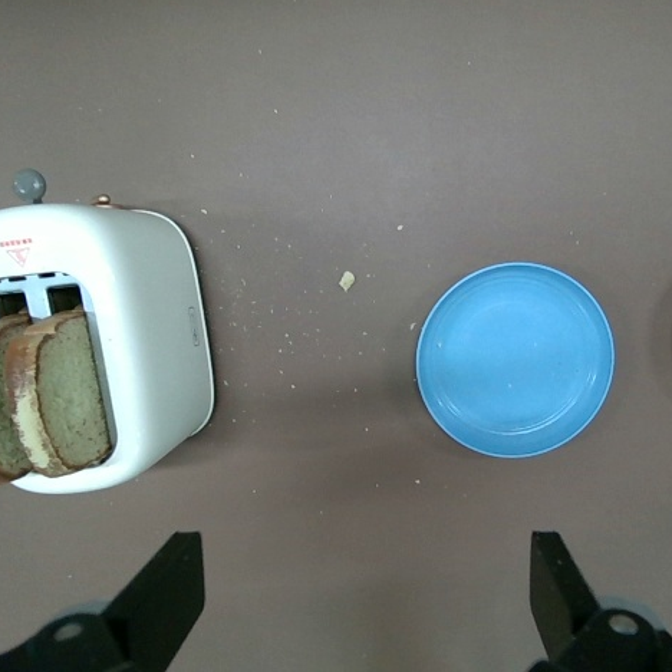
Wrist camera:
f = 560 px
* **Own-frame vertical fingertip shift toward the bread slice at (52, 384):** up
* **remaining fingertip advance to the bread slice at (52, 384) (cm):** 19.9
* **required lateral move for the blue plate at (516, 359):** right
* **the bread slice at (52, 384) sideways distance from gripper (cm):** left by 22.0
